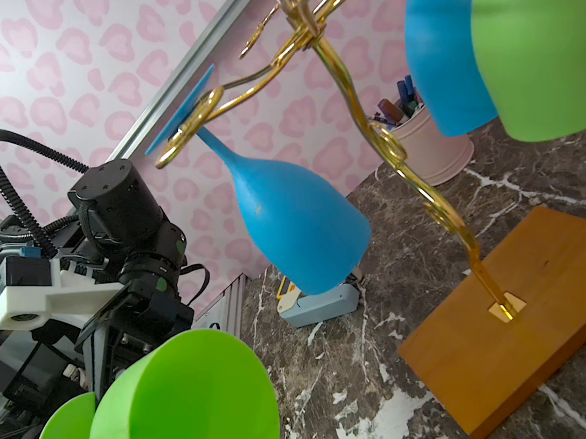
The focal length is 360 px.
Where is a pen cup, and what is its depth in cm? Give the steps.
Pixel: (437, 154)
Edges: (407, 120), (459, 172)
Size in pixels = √((459 − 407)² + (172 − 120)²) = 74 px
True size ≈ 11.4 cm
Depth = focal length × true size / size in pixels = 360 × 11.4 / 74 = 55.5 cm
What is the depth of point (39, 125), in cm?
75.5
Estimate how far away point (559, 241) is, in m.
0.350
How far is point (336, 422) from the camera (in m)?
0.447
